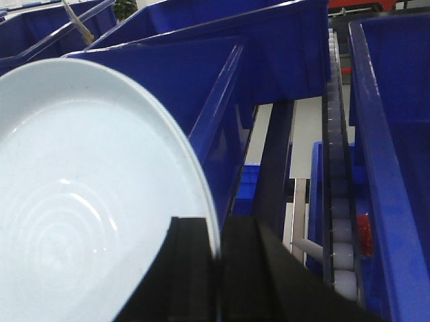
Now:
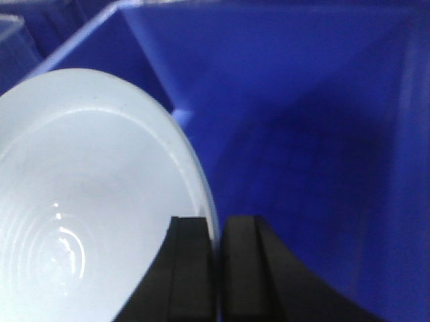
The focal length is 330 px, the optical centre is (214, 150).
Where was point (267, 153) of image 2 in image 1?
hidden
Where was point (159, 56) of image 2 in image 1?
hidden
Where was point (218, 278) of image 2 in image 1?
on the gripper
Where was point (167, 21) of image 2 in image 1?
[99, 58]
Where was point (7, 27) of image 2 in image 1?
out of view
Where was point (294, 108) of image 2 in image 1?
[192, 108]
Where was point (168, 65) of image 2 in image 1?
hidden
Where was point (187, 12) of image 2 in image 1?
[111, 51]
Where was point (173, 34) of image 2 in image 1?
hidden
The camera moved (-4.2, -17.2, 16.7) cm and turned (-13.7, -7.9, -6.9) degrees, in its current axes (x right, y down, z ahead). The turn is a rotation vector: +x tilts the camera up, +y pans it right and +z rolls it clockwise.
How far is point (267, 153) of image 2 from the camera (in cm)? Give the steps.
Match in image 1: hidden, so can't triangulate
Depth ≈ 44.3 cm
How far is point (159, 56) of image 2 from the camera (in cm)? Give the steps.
Match in image 1: hidden, so can't triangulate
Depth ≈ 45.7 cm
